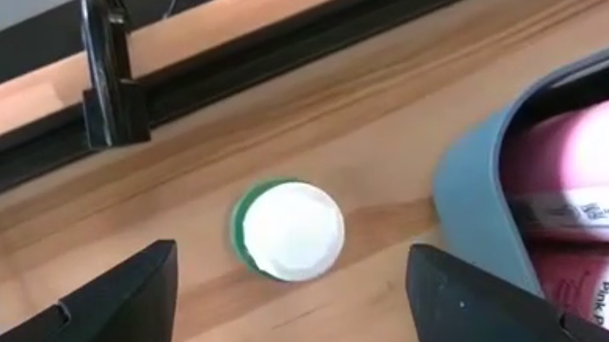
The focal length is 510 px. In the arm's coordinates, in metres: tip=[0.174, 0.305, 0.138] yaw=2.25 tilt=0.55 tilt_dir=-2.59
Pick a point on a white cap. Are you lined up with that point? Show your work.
White cap: pixel (288, 228)
Where the gripper would land: (280, 276)
Gap right in the image: about 0.001 m
Gap up in the image: about 0.012 m
Image right, in the arm's axes = (cos(yaw), sin(yaw)) = (cos(2.25), sin(2.25)) = (-0.628, 0.778)
Image up, in the arm's axes = (-sin(yaw), cos(yaw)) = (-0.778, -0.628)
Move = gap right * image right + gap up * image up = 0.001 * (-0.628, 0.778) + 0.012 * (-0.778, -0.628) = (-0.010, -0.007) m
Target = tip + move = (0.174, 0.305) + (-0.010, -0.007) = (0.164, 0.298) m
Length of the move = sqrt((-0.010)^2 + (-0.007)^2) = 0.012 m
Lined up (within 0.02 m)? 0.012 < 0.02, so yes
